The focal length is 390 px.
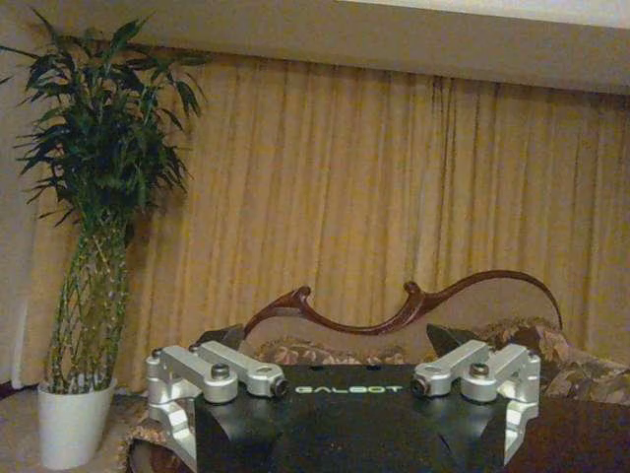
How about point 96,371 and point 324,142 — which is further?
point 324,142

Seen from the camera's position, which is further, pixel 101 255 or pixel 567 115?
pixel 567 115

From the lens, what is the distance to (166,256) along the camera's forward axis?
2.504 meters

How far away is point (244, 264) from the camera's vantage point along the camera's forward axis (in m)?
2.537

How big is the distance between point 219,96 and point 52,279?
5.247 feet

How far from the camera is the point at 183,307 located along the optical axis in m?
2.507

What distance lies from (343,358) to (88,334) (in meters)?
1.249

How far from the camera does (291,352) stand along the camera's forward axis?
171.6 centimetres

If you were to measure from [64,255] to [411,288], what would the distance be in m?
2.168

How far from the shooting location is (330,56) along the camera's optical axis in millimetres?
2432

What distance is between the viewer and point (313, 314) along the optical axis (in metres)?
2.002

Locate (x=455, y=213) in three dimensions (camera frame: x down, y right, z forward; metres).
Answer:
(-0.189, 0.918, 2.554)

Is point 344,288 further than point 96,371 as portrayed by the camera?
Yes

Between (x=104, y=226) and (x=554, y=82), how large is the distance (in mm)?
2792

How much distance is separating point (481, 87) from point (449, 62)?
1.364 ft

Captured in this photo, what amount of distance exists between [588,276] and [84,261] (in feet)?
9.901

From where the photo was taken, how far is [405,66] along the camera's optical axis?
2474 mm

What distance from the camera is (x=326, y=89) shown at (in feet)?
8.459

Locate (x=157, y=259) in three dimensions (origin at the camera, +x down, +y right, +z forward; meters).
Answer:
(0.114, -1.028, 2.498)

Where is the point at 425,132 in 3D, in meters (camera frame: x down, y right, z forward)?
(-0.728, 0.730, 2.576)

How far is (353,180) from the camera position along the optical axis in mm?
2554
